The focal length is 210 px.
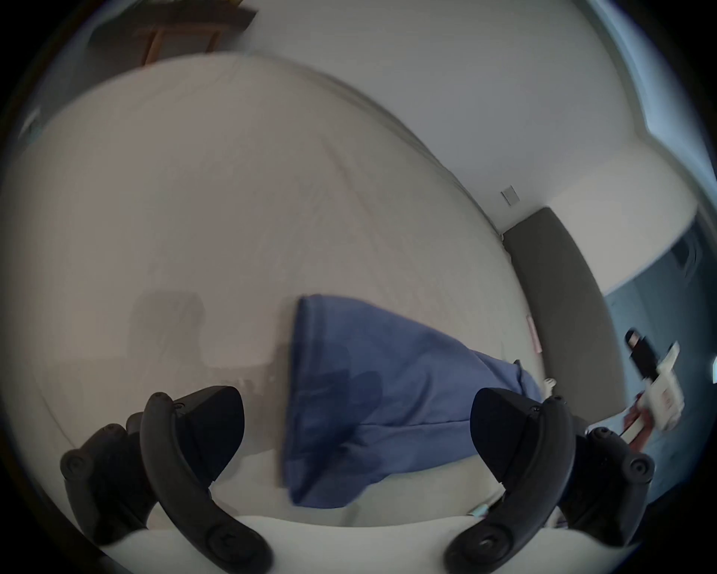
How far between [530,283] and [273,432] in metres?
1.57

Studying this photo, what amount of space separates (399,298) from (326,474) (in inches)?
7.31

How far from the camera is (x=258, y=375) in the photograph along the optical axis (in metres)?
0.12

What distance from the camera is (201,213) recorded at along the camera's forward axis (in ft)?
0.43

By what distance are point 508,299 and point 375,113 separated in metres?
0.95

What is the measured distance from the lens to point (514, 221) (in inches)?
53.20

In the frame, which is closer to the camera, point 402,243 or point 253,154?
point 253,154

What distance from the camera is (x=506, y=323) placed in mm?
519

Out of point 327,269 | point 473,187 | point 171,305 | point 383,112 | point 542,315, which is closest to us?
point 171,305

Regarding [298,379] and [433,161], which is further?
[433,161]

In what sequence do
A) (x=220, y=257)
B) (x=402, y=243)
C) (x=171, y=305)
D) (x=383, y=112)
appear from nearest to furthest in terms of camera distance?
(x=171, y=305) → (x=220, y=257) → (x=402, y=243) → (x=383, y=112)

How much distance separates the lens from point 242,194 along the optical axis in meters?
0.17

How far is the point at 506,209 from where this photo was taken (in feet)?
4.24

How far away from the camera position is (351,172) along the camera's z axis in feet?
1.00

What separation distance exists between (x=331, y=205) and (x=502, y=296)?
637mm

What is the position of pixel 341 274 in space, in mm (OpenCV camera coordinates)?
(-16, -13, 198)

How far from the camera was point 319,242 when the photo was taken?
19.8 cm

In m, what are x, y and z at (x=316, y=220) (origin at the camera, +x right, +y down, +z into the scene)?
(-0.044, -0.070, 0.209)

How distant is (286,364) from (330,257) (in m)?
0.11

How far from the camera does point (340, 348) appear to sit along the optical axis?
151 mm

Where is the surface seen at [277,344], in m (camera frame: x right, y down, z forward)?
(-0.055, 0.038, 0.134)

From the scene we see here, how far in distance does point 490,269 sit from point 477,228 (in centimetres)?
26.4

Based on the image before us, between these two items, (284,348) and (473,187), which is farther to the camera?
(473,187)
